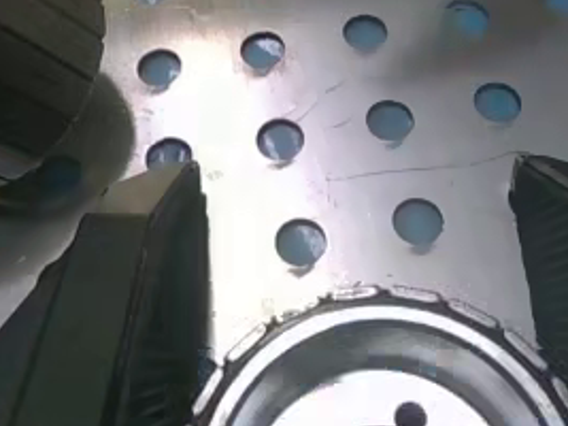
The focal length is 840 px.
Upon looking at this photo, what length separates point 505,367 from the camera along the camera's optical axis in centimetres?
8.4

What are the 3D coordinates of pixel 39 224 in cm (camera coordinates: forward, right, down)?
(11.8, -3.5, 0.2)

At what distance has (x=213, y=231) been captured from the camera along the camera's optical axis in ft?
0.377

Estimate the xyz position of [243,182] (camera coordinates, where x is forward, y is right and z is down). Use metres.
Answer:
(0.119, -0.006, -0.005)

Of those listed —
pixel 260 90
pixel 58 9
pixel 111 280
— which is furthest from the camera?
pixel 260 90

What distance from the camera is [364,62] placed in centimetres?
12.7

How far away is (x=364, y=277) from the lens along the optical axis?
0.360 feet

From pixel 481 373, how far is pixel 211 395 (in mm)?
27

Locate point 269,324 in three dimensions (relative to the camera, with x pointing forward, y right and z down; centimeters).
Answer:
(9.6, -0.2, 1.2)

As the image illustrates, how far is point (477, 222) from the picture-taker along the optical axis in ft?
0.373

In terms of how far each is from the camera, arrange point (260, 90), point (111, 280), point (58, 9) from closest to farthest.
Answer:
point (111, 280)
point (58, 9)
point (260, 90)

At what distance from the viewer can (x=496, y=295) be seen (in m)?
0.110

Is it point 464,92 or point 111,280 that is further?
point 464,92

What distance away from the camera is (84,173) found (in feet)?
0.396

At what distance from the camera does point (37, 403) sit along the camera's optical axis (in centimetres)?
6.7

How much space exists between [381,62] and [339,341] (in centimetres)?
5.5

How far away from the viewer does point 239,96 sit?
0.410ft

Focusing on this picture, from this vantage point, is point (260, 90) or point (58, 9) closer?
point (58, 9)

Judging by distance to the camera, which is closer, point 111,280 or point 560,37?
point 111,280

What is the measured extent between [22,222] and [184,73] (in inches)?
1.30

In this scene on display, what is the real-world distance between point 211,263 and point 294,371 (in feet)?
0.100

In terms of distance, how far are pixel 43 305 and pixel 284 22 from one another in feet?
0.218
